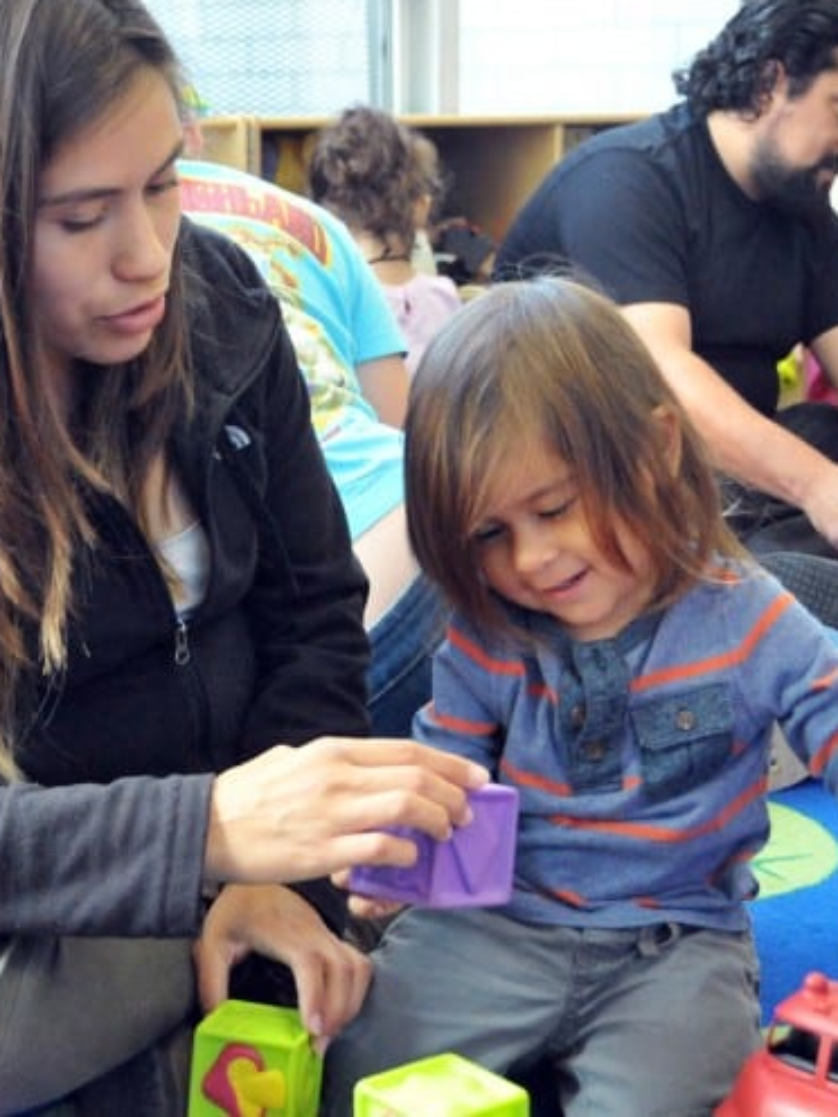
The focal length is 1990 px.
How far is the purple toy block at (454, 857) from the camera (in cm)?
114.5
